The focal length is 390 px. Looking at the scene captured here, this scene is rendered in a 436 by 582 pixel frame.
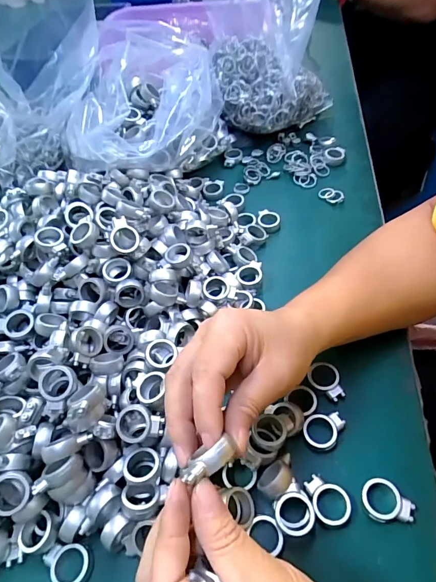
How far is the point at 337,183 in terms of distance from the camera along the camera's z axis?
0.47 m

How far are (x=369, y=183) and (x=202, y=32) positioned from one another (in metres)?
0.41

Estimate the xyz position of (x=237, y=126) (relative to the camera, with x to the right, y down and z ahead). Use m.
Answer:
(0.027, -0.224, 0.526)

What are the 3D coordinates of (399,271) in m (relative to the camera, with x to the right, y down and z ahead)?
(0.143, -0.016, 0.301)

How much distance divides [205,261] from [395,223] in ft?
0.60

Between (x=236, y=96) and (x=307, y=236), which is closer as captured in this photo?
(x=307, y=236)

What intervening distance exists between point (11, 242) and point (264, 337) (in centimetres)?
27.1

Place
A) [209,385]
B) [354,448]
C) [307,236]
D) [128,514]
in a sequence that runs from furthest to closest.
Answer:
[307,236] → [354,448] → [128,514] → [209,385]

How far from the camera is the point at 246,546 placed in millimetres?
178

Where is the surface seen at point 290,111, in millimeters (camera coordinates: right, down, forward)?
(93, -231, 496)

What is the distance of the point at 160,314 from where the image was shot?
35.3cm

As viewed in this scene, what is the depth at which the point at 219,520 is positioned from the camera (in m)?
0.18

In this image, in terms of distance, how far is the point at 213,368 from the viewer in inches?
8.45

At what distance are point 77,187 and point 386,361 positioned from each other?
1.099ft

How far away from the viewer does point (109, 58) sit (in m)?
0.48

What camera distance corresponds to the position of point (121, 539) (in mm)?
263

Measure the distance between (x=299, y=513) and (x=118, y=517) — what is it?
0.12m

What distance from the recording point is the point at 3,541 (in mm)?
267

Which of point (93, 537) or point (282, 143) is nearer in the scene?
point (93, 537)

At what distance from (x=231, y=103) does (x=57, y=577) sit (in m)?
0.51

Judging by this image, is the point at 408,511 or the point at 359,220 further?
the point at 359,220

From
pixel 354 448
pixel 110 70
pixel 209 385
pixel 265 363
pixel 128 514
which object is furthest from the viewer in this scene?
pixel 110 70

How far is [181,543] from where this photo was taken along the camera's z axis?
0.574 feet
